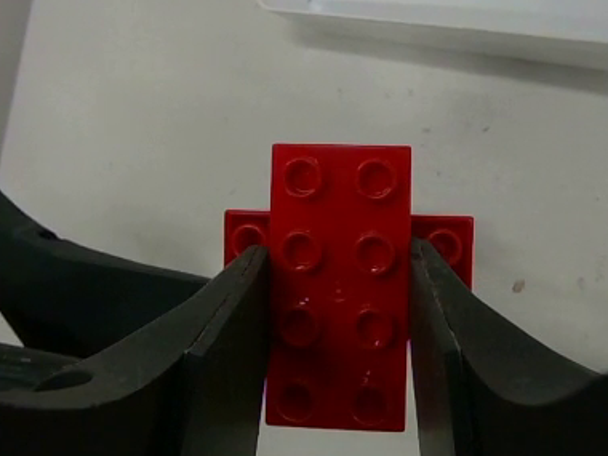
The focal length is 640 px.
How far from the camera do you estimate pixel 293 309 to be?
5.49 inches

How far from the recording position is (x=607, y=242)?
0.214 metres

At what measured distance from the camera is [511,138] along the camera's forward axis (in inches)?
9.54

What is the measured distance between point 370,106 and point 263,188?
81mm

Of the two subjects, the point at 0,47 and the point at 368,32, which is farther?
the point at 0,47

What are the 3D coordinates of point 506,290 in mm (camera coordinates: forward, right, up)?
(240, 78, -24)

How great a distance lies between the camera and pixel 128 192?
1.450 feet

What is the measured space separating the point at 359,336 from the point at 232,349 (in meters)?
0.041

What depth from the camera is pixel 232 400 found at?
0.103m

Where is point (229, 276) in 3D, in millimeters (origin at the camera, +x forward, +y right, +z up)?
(122, -14, -9)

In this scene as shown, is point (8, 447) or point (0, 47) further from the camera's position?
point (0, 47)

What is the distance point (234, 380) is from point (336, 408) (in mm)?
43

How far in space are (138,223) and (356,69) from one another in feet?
0.652

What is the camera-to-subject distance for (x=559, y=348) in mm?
225

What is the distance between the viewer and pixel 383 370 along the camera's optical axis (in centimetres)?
13.7

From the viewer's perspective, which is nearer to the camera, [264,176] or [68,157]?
[264,176]

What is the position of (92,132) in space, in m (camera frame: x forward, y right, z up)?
(0.486, -0.159, 0.073)

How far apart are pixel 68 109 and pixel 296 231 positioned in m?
0.432

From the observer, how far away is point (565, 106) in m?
0.227

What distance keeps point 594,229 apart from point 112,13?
0.398 m

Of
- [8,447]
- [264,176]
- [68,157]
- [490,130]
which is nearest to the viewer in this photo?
[8,447]

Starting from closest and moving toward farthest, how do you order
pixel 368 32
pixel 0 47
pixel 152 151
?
pixel 368 32, pixel 152 151, pixel 0 47

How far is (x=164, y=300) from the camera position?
205mm
